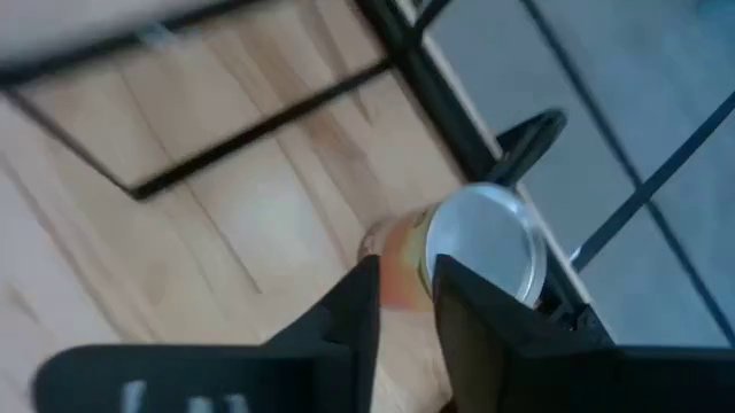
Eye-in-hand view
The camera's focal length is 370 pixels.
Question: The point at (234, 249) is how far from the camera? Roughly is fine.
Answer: 23cm.

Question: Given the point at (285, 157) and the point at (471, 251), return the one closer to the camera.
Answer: The point at (471, 251).

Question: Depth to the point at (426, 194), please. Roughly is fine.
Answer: 28cm.

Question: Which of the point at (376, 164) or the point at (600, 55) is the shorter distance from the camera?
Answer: The point at (376, 164).

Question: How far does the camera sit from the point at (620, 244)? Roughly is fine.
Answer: 132cm.

